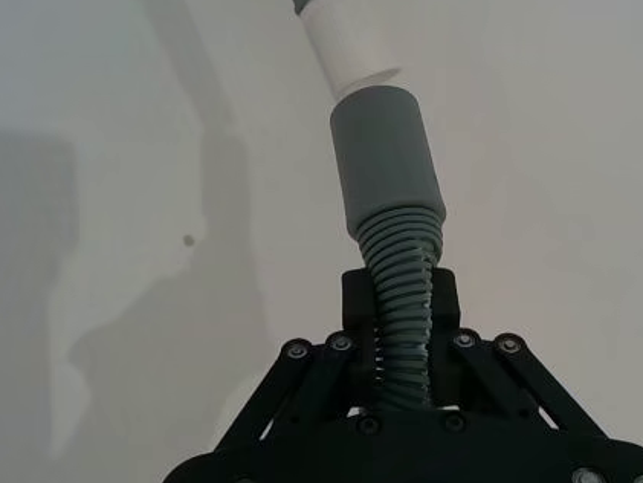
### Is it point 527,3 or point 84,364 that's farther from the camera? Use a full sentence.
Of point 527,3 and point 84,364, the camera is farther from point 527,3.

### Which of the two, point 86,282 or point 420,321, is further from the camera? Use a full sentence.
Between point 86,282 and point 420,321, the greater distance from the camera belongs to point 86,282.

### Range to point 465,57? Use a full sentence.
The camera is separated from point 465,57 by 36.5 cm.

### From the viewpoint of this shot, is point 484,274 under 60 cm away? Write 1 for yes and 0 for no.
1

